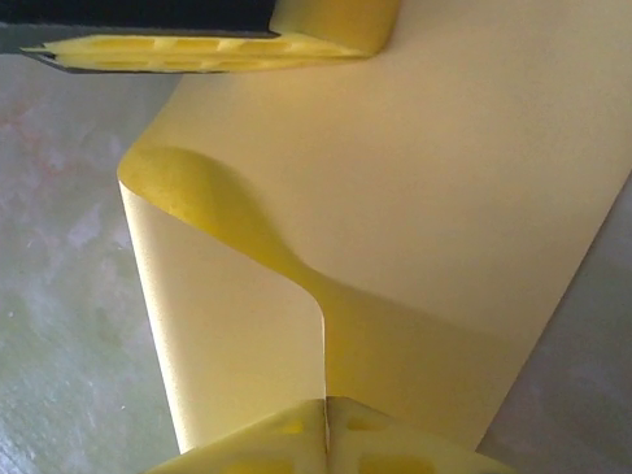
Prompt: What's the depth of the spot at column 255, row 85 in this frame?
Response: 11.7 centimeters

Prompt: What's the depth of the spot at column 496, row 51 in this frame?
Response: 9.5 centimeters

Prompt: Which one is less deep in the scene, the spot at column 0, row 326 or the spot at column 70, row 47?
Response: The spot at column 70, row 47

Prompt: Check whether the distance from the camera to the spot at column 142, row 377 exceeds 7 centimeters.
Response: Yes

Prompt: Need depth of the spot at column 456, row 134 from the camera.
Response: 9.7 centimeters

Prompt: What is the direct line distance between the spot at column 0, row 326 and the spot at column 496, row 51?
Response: 15.6 centimeters

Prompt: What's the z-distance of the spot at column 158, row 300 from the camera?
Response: 12.4 centimeters

